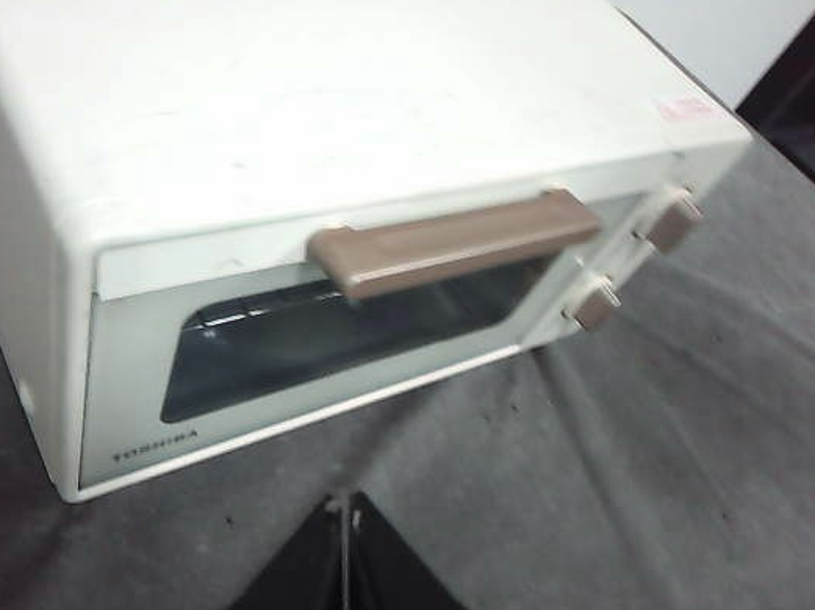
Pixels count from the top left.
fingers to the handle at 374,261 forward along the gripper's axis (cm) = 12.5
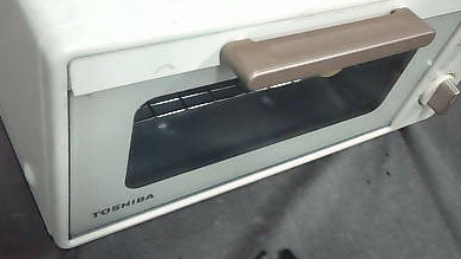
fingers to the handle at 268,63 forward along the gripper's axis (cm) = 14.4
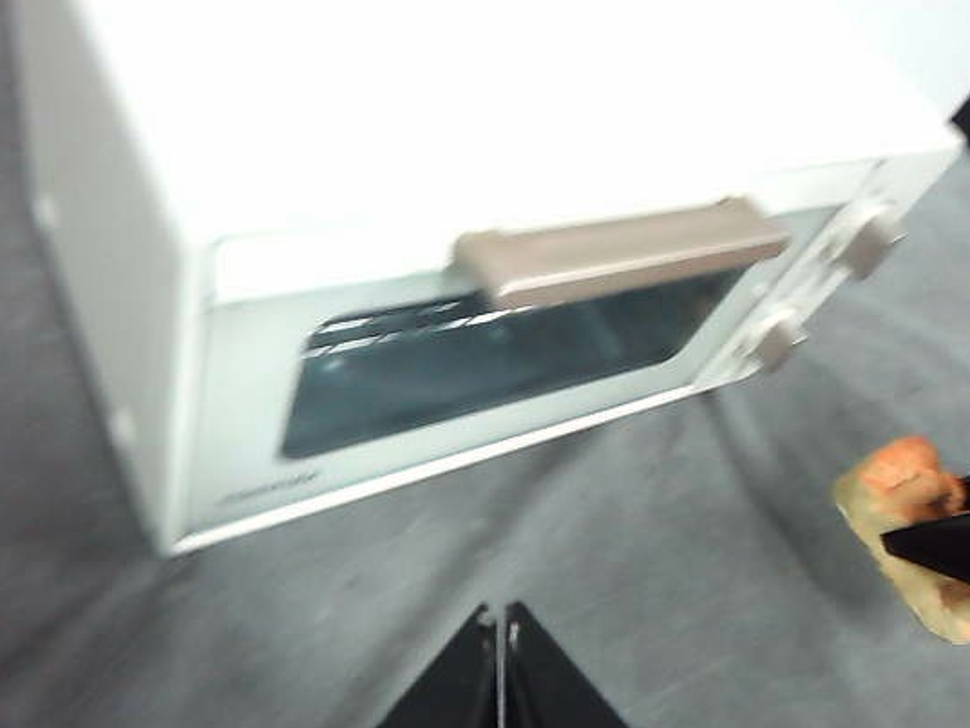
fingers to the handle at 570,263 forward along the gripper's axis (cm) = 14.5
